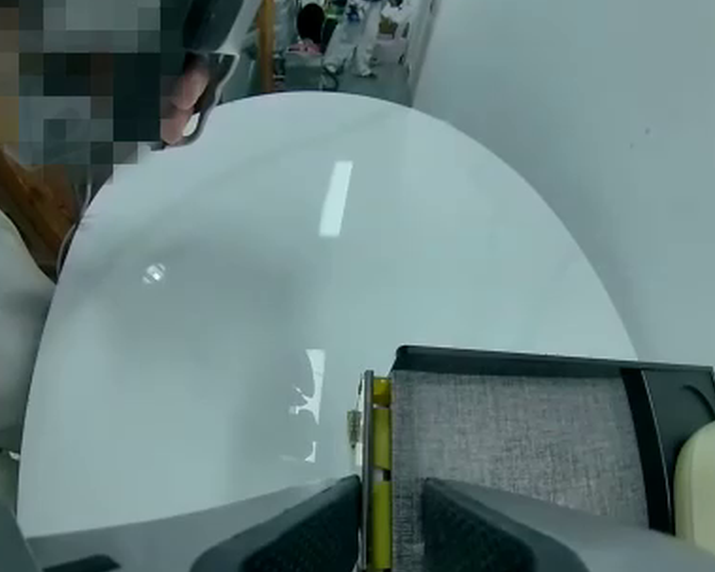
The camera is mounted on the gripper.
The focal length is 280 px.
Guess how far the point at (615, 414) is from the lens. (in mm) 108
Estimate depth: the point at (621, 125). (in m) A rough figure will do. 0.27
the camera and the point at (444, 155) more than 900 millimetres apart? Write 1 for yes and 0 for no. 0
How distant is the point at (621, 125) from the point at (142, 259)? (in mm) 569
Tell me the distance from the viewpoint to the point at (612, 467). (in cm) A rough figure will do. 9
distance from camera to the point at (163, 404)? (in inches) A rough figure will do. 6
